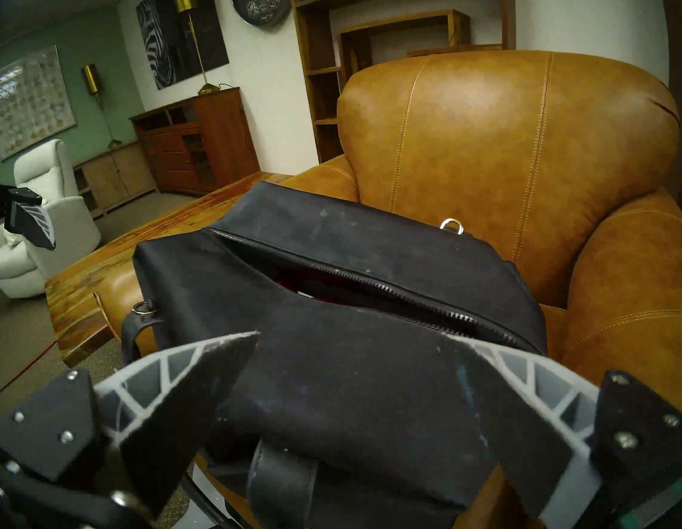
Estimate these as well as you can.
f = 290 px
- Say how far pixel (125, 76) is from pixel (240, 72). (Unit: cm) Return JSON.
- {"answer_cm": 227.8}
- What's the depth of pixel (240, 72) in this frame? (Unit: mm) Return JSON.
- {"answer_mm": 2185}
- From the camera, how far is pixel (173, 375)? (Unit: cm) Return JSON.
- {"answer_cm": 7.3}
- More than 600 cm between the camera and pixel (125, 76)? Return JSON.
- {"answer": false}
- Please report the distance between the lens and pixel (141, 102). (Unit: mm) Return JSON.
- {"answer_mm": 3357}
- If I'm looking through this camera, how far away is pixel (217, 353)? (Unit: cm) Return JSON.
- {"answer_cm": 8.9}
